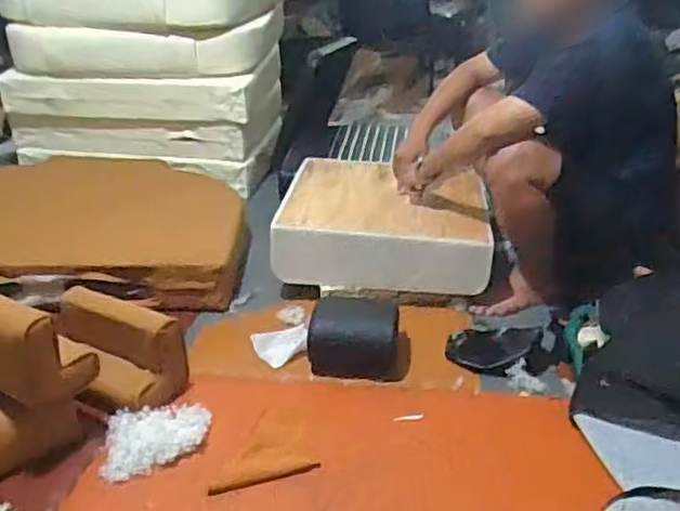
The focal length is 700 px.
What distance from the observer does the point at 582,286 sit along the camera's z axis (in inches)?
64.65

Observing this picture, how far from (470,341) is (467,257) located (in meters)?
0.228

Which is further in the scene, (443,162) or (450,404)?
(443,162)

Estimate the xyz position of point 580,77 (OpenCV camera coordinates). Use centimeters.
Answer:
(52.6, -38.9, 153.4)

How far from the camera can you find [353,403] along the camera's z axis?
4.379 ft

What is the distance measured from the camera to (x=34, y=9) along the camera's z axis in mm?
2380

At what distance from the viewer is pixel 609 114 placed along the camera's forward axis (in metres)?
1.536

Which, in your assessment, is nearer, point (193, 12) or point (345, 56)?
point (193, 12)

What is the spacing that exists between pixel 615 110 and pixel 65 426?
1280mm

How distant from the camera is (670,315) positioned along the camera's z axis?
1410 millimetres

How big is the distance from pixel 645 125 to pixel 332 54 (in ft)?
4.645

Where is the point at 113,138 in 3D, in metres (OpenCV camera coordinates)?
(-0.794, -0.411, 2.461)

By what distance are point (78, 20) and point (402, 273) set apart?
1567 millimetres

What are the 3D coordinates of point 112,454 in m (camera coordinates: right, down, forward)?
(-0.393, 0.343, 1.212)

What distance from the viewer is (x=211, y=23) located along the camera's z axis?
2223 mm

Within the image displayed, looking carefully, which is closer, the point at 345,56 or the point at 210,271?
the point at 210,271

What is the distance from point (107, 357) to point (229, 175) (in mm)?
1105

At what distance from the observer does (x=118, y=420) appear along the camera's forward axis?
4.119 feet

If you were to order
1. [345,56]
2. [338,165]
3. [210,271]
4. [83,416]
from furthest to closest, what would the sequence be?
[345,56]
[338,165]
[210,271]
[83,416]

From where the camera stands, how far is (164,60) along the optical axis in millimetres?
2261

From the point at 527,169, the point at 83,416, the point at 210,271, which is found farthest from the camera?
the point at 210,271

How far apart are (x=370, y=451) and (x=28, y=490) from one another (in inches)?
22.66

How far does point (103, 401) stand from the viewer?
1.273 meters
